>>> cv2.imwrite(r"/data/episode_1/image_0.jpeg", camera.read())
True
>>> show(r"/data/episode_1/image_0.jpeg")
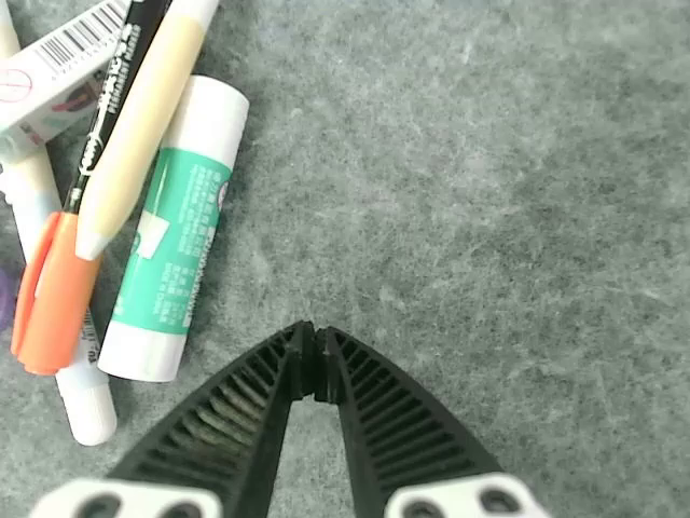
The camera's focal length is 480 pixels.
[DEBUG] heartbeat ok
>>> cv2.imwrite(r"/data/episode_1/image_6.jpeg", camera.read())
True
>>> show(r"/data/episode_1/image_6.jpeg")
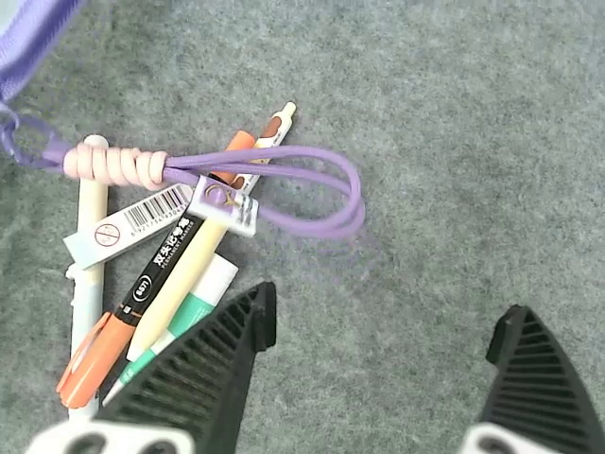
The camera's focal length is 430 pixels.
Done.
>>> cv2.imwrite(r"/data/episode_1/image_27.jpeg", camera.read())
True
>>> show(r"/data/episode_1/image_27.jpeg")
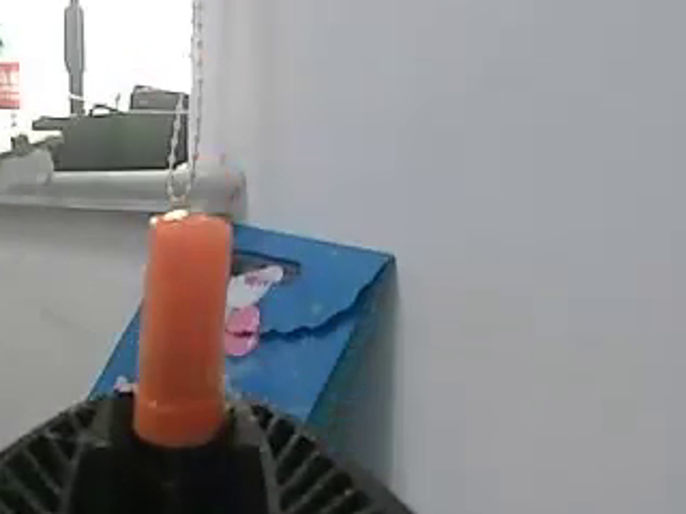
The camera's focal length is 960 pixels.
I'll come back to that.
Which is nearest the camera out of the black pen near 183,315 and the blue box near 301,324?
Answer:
The black pen
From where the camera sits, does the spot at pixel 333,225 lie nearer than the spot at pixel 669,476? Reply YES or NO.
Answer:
NO
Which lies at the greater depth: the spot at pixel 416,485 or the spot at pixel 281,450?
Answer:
The spot at pixel 416,485
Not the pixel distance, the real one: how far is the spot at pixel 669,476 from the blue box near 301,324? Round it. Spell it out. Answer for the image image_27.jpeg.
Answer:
Twenty-two centimetres
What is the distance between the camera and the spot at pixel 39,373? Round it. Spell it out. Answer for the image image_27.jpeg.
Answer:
Eighty-nine centimetres
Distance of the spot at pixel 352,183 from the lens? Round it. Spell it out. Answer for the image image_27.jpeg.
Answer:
Sixty-two centimetres
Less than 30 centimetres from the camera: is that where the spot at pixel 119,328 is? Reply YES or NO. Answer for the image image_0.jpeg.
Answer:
YES
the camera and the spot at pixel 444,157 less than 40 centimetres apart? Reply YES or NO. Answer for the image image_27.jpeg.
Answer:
NO
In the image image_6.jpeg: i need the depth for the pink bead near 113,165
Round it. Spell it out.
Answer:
Twenty centimetres
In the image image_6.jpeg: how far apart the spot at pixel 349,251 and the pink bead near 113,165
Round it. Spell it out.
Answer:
Twelve centimetres
